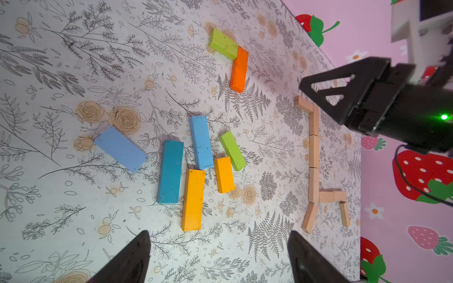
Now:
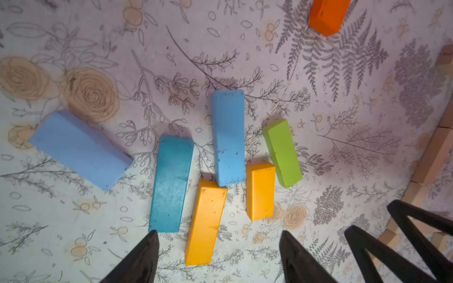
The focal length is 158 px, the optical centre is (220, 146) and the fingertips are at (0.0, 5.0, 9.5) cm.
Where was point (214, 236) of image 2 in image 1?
[201, 209]
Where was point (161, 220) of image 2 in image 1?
[166, 193]
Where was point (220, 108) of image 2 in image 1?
[195, 124]
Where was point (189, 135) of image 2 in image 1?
[179, 141]
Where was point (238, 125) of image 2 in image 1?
[206, 134]
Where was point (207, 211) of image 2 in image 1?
[194, 186]
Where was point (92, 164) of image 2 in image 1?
[127, 155]
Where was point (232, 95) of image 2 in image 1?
[201, 118]
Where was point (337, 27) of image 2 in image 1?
[243, 89]
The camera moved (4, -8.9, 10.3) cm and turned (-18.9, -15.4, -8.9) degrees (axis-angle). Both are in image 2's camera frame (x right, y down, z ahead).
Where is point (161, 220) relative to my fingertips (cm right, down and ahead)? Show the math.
Match in image 1: (166, 193)
Lens distortion: small
Without the rotation = (166, 193) rotated by (18.9, 15.4, 8.9) degrees = (210, 134)
Shift in y = 134 - 220 = -86 px
Pixels from centre = 134 - 146 = -12 px
Depth = (focal length * move down - pixels from centre * move ahead) / shift = (158 * (-8.9) - (-12) * 10.3) / (-86) = (-1406.2 - (-123.6)) / (-86) = -1282.6 / (-86) = 14.9 cm
Right of the camera ~ -5.6 cm
Down from the camera ~ 6.5 cm
Offset = (right, down, depth) - fingertips = (-5.6, 6.5, 14.9) - (0.0, 5.0, 9.5) = (-5.6, 1.5, 5.4) cm
Between the fingers? no
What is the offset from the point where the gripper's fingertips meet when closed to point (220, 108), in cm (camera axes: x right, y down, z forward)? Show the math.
Match in image 1: (195, 124)
Lens distortion: small
Without the rotation = (195, 124) rotated by (18.9, 15.4, 8.9) degrees = (246, 66)
Shift in y = 66 - 108 = -42 px
Pixels from centre = 66 - 146 = -80 px
Depth = (focal length * move down - pixels from centre * move ahead) / shift = (158 * (-8.9) - (-80) * 10.3) / (-42) = (-1406.2 - (-824)) / (-42) = -582.2 / (-42) = 13.9 cm
Right of the camera ~ 0.0 cm
Down from the camera ~ -3.2 cm
Offset = (right, down, depth) - fingertips = (0.0, -3.2, 13.9) - (0.0, 5.0, 9.5) = (0.0, -8.2, 4.4) cm
Between the fingers? no
